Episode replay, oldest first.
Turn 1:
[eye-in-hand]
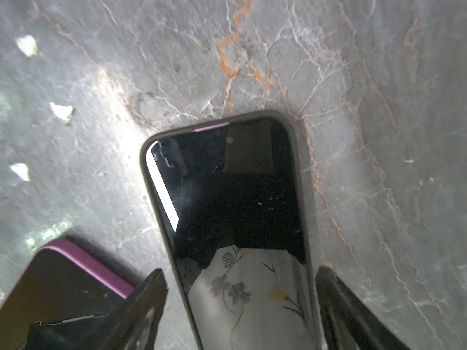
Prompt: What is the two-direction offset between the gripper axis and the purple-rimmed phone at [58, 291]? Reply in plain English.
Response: Jog 10.2cm left and 2.1cm down.

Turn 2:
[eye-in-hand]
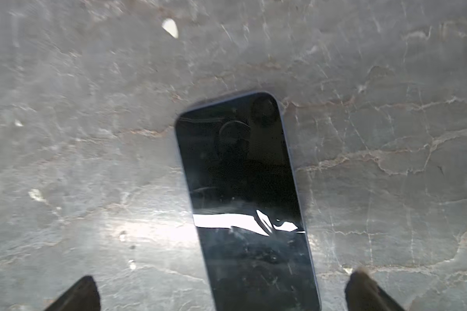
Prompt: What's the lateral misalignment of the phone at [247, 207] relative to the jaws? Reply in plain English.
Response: Best guess: 1.9cm right.

